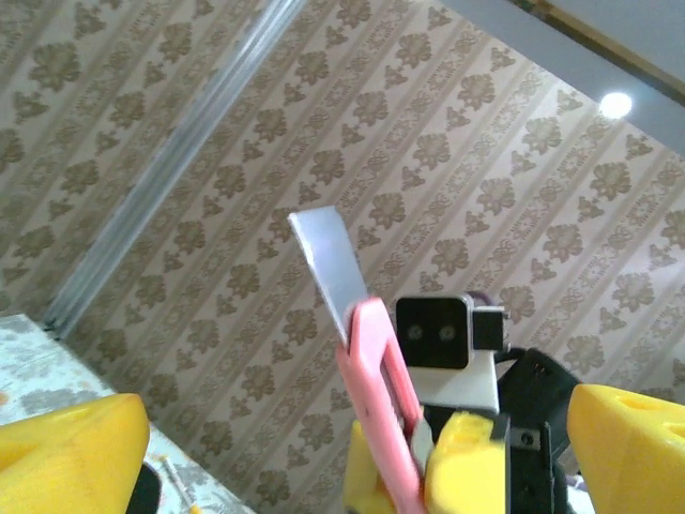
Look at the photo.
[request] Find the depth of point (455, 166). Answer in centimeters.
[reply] 75.9
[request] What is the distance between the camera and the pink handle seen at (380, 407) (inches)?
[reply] 4.5
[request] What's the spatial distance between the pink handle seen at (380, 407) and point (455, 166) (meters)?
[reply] 0.702
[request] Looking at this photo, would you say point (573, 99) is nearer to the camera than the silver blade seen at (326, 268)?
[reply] no
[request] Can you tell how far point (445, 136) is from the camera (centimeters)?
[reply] 76.4
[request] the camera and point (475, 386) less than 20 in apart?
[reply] yes
